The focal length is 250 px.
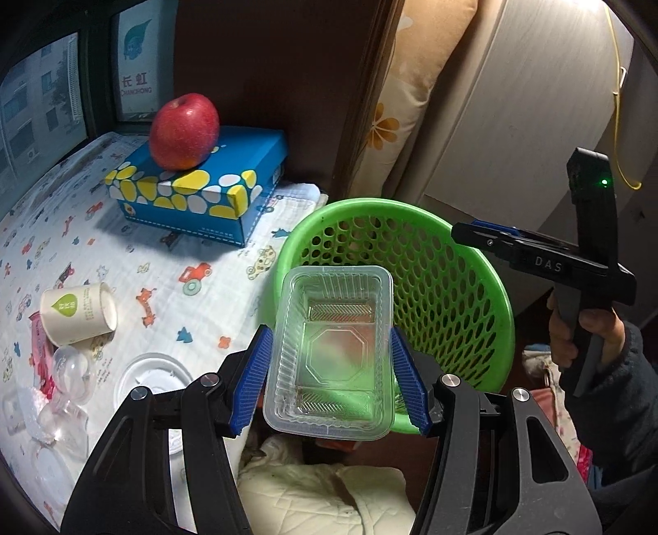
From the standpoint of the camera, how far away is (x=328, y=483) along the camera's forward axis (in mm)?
323

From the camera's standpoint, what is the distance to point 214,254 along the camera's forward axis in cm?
27.9

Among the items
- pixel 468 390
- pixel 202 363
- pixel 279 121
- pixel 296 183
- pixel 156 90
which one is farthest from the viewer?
pixel 156 90

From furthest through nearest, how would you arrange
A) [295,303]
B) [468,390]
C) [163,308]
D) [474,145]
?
1. [474,145]
2. [163,308]
3. [295,303]
4. [468,390]

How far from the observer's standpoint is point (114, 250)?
0.256 meters

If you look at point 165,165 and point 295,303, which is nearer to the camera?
point 295,303

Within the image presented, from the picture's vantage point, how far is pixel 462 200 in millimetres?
570

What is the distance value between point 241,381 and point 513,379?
3.704 ft

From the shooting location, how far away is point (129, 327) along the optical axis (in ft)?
0.672

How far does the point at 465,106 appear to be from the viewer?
15.76 inches

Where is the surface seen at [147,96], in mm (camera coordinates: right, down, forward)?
(-677, -622, 585)

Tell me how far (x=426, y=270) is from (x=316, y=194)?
19.6cm

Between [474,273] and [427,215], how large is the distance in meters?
0.100

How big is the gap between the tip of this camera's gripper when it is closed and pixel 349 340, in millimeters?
21

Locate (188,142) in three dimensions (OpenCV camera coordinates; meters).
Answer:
(-0.144, -0.126, 0.206)

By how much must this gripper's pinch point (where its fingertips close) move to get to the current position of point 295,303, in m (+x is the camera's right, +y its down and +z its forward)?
(-0.022, -0.012, 0.022)

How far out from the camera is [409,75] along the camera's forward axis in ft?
1.444

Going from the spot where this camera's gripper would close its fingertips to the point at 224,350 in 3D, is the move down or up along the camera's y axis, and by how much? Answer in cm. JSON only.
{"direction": "down", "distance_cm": 4.4}

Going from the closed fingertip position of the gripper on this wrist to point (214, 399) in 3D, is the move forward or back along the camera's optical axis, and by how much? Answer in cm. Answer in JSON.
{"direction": "back", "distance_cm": 6.3}

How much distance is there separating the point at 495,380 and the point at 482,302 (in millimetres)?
117

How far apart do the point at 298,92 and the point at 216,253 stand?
23.3 cm

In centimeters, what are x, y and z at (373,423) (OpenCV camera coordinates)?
(2.2, 8.2, 11.3)

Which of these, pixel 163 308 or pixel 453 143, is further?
pixel 453 143

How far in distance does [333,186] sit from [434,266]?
7.76 inches

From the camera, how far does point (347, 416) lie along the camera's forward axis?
12.0 centimetres

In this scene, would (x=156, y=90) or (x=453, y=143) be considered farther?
(x=156, y=90)

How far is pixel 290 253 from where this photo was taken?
23.3 centimetres
